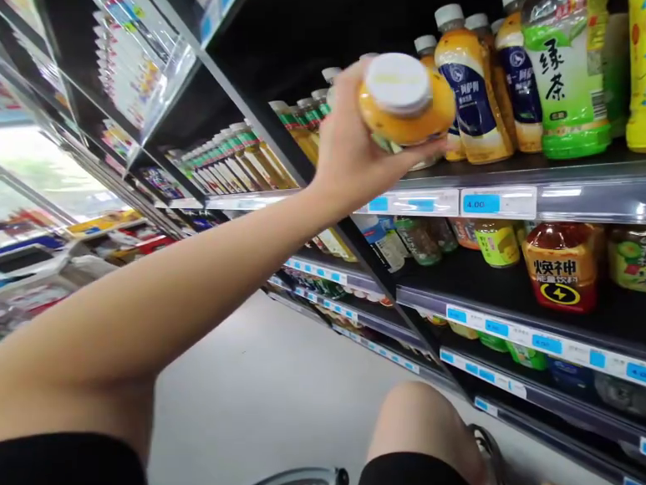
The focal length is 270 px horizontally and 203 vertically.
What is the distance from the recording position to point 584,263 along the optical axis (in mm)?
235

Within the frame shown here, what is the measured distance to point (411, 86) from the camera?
112 millimetres

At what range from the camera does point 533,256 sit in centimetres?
28.0

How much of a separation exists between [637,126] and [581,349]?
1.177 feet

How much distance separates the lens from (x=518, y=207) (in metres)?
0.18

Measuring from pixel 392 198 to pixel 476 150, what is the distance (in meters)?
0.14

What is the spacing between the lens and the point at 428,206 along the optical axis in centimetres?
28.1

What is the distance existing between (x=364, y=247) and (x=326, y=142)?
0.37m

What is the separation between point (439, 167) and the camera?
40.4cm

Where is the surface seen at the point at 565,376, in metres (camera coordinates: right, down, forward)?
(0.438, 0.359, 0.414)

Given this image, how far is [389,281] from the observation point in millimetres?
596

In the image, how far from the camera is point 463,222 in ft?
1.69

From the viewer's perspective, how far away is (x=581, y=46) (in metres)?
0.12

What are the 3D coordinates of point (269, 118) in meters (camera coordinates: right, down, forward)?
(-0.074, -0.237, 0.436)

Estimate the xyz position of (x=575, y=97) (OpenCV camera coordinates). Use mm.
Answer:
(197, -163, 146)

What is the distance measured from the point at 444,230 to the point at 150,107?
2.501 ft
